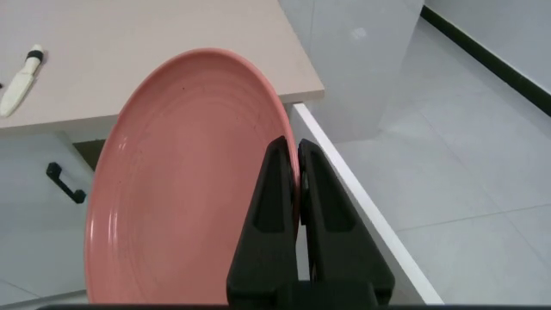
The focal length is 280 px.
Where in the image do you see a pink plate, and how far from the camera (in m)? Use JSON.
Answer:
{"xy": [181, 172], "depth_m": 0.176}

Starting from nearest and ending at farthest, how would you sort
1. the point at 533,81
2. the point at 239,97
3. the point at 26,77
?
the point at 239,97, the point at 26,77, the point at 533,81

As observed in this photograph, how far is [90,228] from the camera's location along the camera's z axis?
0.603 ft

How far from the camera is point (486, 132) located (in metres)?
1.387

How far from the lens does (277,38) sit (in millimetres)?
540

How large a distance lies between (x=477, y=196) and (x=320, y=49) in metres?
0.903

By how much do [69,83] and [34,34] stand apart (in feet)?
0.737

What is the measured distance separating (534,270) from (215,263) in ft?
4.353

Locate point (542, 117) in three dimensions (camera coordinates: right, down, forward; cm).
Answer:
(142.2, -20.1, 145.1)

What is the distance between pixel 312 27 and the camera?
0.963m

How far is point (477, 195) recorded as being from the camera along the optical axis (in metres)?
1.167

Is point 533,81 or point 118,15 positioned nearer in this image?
point 118,15

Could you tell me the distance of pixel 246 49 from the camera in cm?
51.5

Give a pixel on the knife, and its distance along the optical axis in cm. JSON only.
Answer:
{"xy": [19, 87], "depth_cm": 43.4}

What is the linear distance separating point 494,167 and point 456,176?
0.204 m

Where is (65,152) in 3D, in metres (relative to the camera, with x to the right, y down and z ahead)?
(-0.319, -0.004, 0.418)

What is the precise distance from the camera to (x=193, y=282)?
0.494 feet

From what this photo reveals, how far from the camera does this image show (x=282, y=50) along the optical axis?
51.2 centimetres

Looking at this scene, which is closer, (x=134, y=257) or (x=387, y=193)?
(x=134, y=257)
